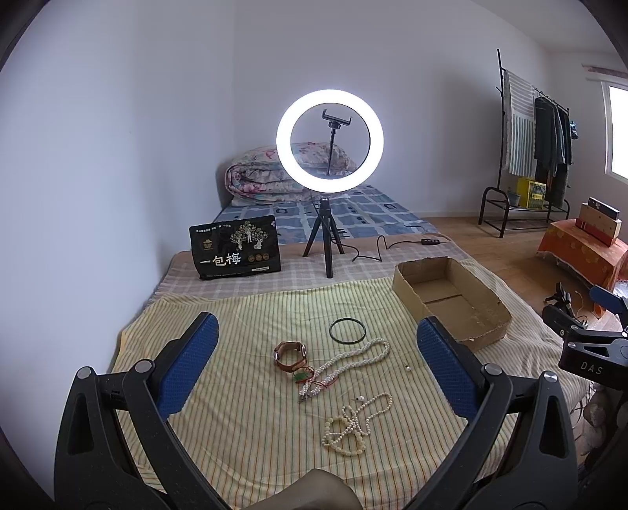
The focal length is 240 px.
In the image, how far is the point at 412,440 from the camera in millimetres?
228

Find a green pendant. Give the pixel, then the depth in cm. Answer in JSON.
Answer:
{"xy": [301, 377], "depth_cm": 34.6}

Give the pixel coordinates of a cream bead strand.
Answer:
(353, 425)

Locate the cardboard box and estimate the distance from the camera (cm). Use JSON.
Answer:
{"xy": [487, 309], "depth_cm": 41.2}

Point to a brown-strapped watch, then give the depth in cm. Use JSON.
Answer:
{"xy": [291, 355], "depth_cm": 39.0}

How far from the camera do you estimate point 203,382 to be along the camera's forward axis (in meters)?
0.322

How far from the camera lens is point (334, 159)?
1.250 m

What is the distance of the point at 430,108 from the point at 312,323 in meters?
1.970

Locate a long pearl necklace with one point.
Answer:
(345, 362)

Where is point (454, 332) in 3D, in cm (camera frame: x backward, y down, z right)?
(-39.4, 16.5, 27.0)

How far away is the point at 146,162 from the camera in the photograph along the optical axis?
0.519 metres

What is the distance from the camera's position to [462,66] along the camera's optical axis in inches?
54.82

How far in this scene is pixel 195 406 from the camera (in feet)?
0.916

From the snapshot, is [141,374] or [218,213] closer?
[141,374]

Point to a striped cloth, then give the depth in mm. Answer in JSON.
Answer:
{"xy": [243, 411], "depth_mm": 284}

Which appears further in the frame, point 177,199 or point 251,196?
point 251,196

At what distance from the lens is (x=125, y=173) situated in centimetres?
42.9

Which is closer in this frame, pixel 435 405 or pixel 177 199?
pixel 435 405

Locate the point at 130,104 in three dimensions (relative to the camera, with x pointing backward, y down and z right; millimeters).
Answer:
(-391, -361, -463)

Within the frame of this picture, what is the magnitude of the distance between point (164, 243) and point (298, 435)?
645mm

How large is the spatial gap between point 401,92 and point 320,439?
2068 mm

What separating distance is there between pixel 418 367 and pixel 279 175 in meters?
1.174

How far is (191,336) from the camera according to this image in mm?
83
